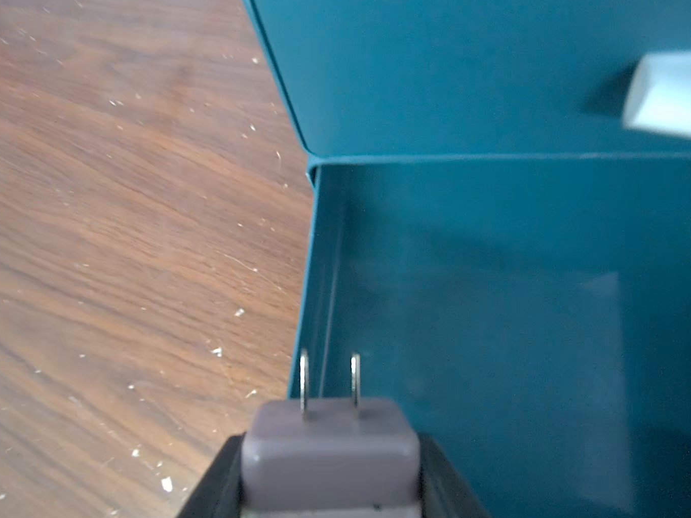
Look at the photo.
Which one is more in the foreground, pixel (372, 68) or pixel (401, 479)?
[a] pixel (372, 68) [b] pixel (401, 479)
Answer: [b] pixel (401, 479)
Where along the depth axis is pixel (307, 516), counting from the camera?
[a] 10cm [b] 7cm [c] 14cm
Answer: [b] 7cm
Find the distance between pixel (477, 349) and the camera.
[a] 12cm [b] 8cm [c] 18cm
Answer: [c] 18cm
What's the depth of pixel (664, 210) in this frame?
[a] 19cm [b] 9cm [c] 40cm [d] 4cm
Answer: [a] 19cm
